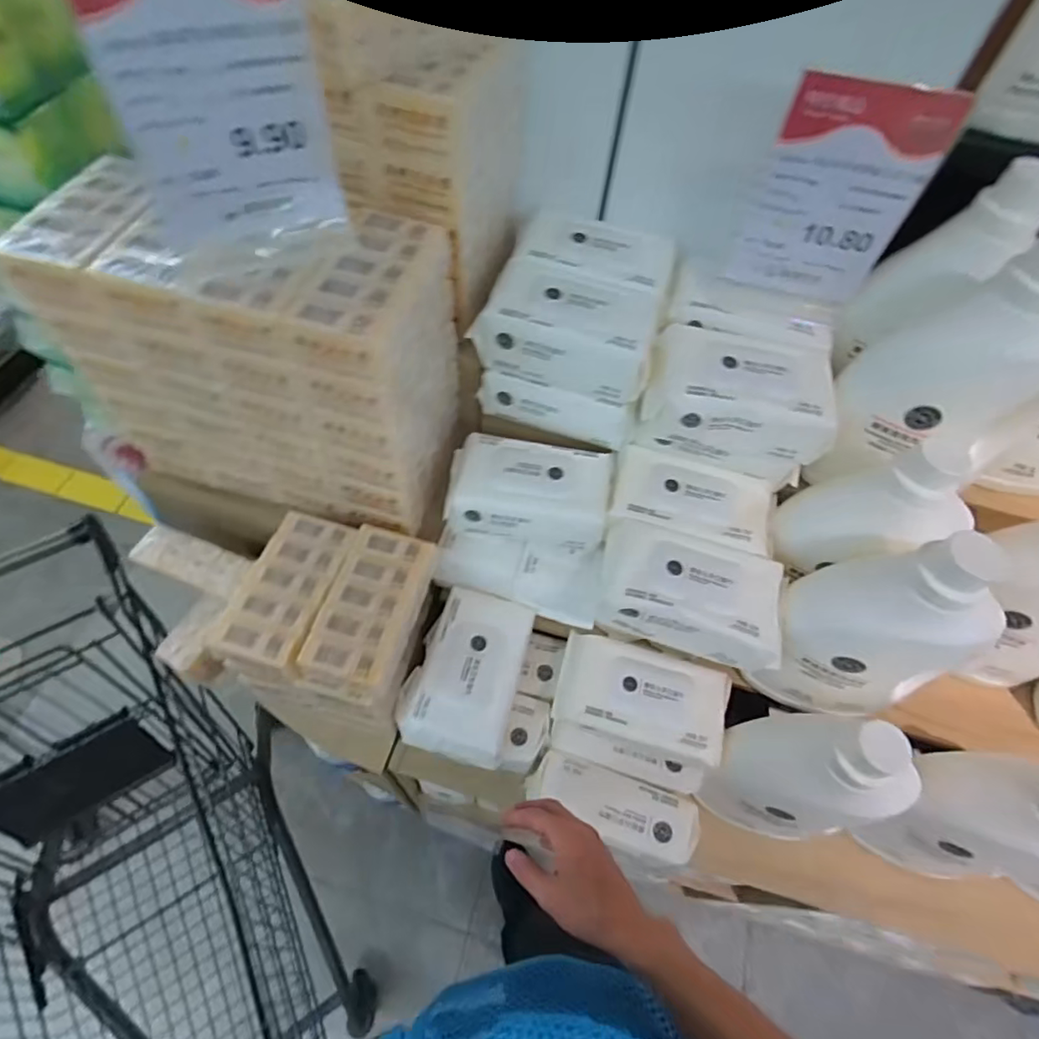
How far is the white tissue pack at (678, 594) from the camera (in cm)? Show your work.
Opposite edges: (600, 567), (779, 623)
Actual size ~ 20.2 cm
Size in the image = sqrt((779 - 600)**2 + (623 - 567)**2) = 188 px
Focal length ~ 580 px
Depth = focal length * actual size / size in the image = 580 * 20.2 / 188 = 62.3 cm
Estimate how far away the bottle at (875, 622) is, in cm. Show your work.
Opposite edges: (743, 675), (1002, 609)
Actual size ~ 27.2 cm
Size in the image = sqrt((1002 - 743)**2 + (675 - 609)**2) = 267 px
Depth = focal length * actual size / size in the image = 580 * 27.2 / 267 = 59.1 cm
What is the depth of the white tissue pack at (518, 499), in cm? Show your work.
Opposite edges: (449, 482), (608, 507)
Actual size ~ 19.8 cm
Size in the image = sqrt((608 - 449)**2 + (507 - 482)**2) = 161 px
Depth = focal length * actual size / size in the image = 580 * 19.8 / 161 = 71.3 cm
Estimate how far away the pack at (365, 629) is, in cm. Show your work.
Opposite edges: (396, 533), (338, 701)
Actual size ~ 19.7 cm
Size in the image = sqrt((396 - 338)**2 + (701 - 533)**2) = 178 px
Depth = focal length * actual size / size in the image = 580 * 19.7 / 178 = 64.2 cm
